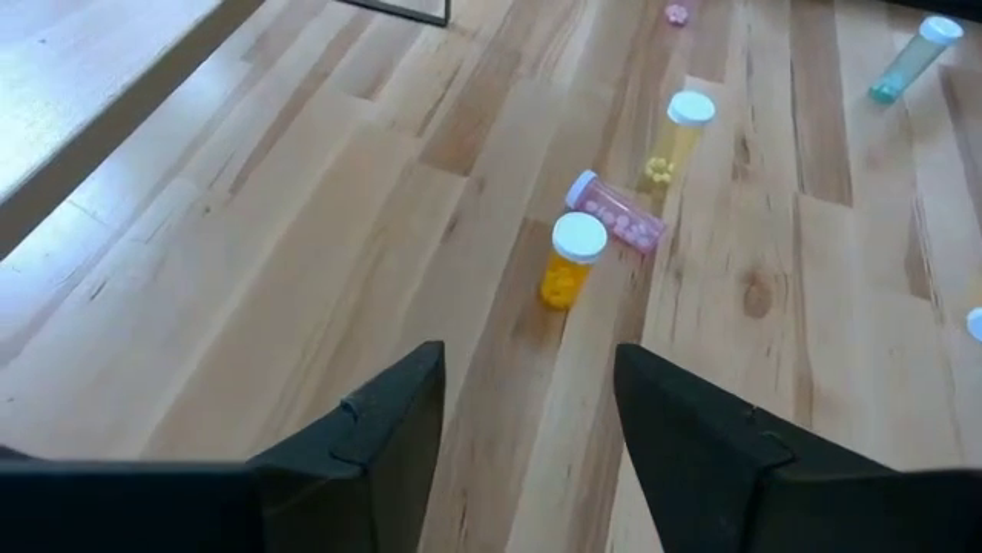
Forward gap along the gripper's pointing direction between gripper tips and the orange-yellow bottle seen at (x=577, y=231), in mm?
Around 147 millimetres to go.
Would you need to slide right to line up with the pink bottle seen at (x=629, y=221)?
Yes
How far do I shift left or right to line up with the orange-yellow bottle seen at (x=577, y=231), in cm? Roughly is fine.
3 centimetres to the right or so.
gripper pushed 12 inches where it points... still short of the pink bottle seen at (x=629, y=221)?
No
